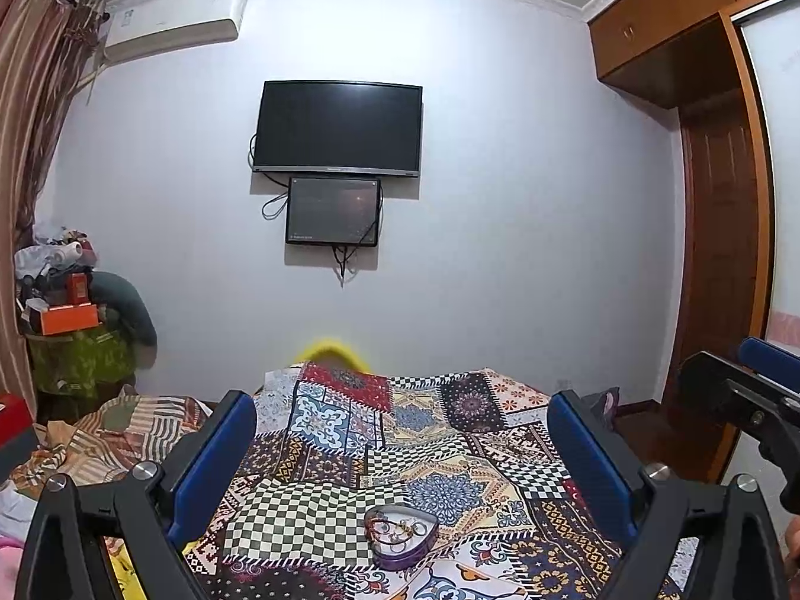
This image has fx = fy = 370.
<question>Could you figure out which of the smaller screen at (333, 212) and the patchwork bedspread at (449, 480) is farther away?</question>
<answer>The smaller screen</answer>
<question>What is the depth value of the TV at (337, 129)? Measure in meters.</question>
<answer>1.451 meters</answer>
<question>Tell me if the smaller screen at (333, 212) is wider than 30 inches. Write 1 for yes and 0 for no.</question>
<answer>0</answer>
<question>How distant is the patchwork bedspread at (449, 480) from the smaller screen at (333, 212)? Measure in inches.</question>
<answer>47.4 inches</answer>
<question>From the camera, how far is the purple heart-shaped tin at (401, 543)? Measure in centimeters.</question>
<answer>38.8 centimeters</answer>
